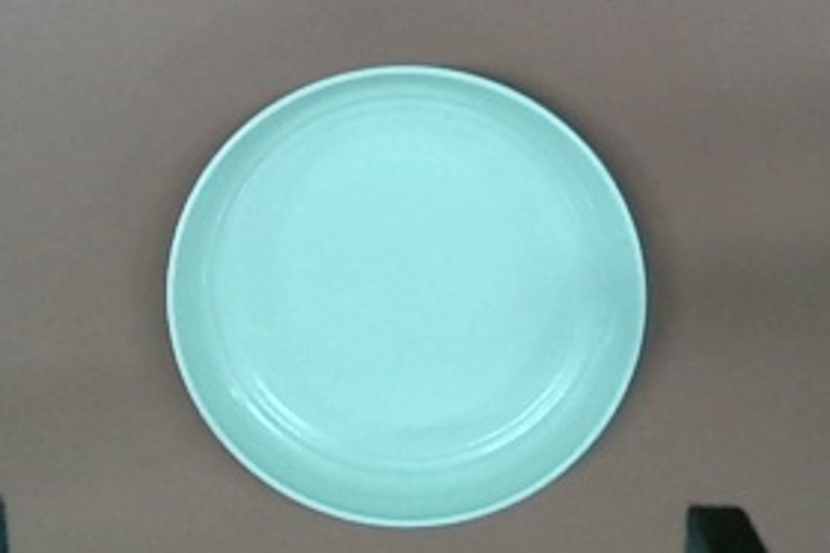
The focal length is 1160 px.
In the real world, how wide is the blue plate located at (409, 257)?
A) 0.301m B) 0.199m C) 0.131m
B
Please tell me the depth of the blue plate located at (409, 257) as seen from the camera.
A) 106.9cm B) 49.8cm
B
